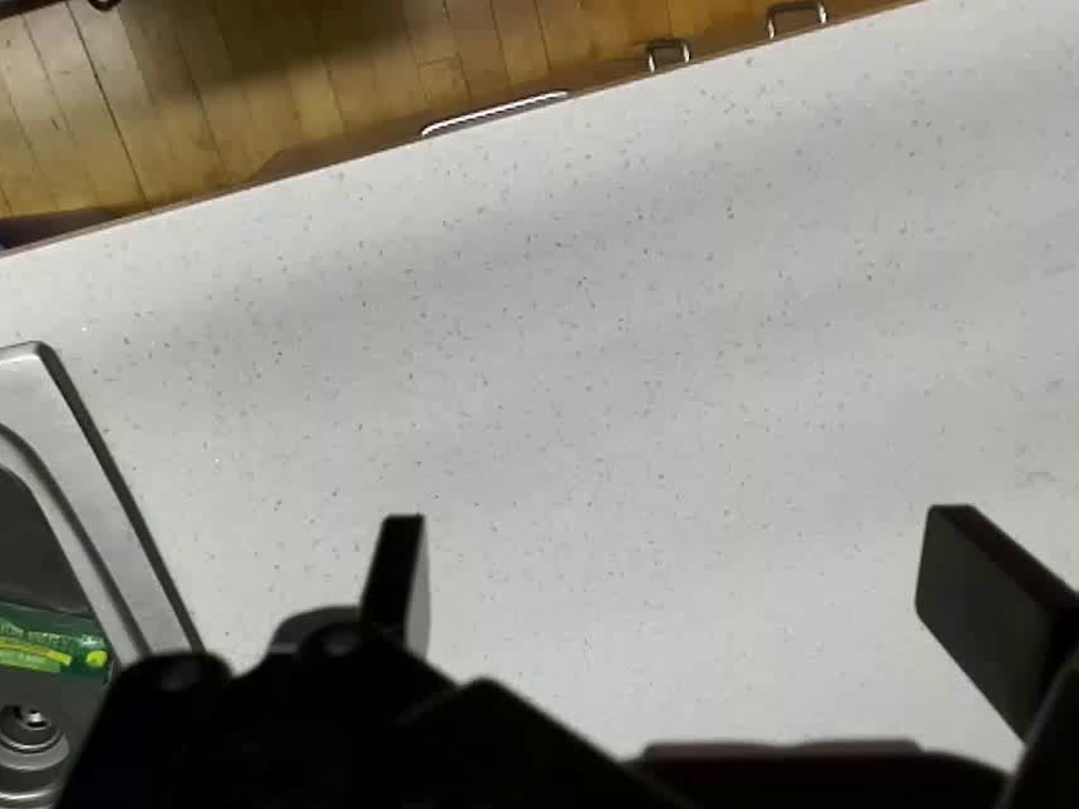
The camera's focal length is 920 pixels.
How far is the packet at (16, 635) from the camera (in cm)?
65.7
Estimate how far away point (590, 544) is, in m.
0.553
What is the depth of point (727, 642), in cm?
59.4
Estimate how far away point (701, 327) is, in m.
0.508
